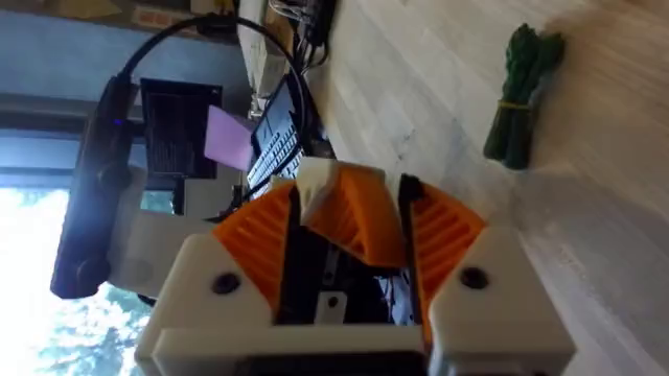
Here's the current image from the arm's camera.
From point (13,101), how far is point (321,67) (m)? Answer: 3.265 metres
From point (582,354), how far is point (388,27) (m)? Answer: 0.426 metres
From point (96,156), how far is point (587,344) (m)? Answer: 0.332 metres
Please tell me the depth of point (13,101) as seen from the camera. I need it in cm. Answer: 290.0 centimetres
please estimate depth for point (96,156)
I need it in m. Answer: 0.241 metres
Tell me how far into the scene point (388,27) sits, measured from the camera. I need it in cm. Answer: 51.2 centimetres
